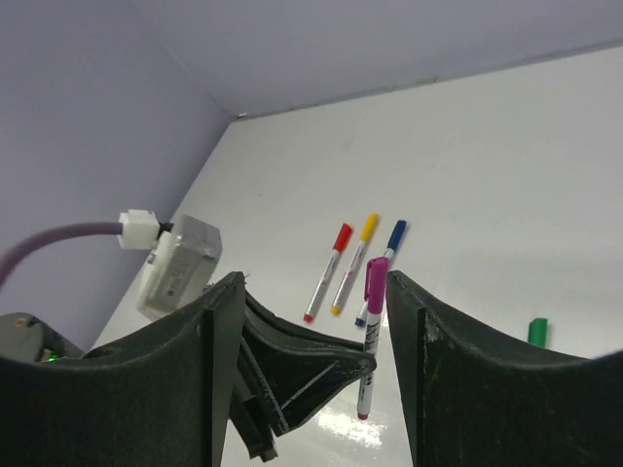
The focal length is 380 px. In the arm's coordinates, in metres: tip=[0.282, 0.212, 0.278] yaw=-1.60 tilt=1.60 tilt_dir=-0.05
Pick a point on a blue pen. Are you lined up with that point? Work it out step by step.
Blue pen: pixel (401, 226)
Spot straight below the gripper: (473, 431)
Offset right in the image ≈ -0.023 m
Offset up in the image ≈ 0.233 m
Image right, in the arm's axes = (cos(yaw), sin(yaw)) = (cos(-1.60), sin(-1.60)) = (-0.029, -1.000)
Image up, in the arm's axes = (-sin(yaw), cos(yaw)) = (1.000, -0.029)
Move = offset right * image right + offset up * image up = -0.023 * (-0.029, -1.000) + 0.233 * (1.000, -0.029) = (0.234, 0.016) m
Target = tip + move = (0.282, 0.212) + (0.234, 0.016) = (0.516, 0.228) m
Length of the move = sqrt(0.234^2 + 0.016^2) = 0.235 m
Lined up (within 0.02 m)? 0.235 >= 0.02, so no
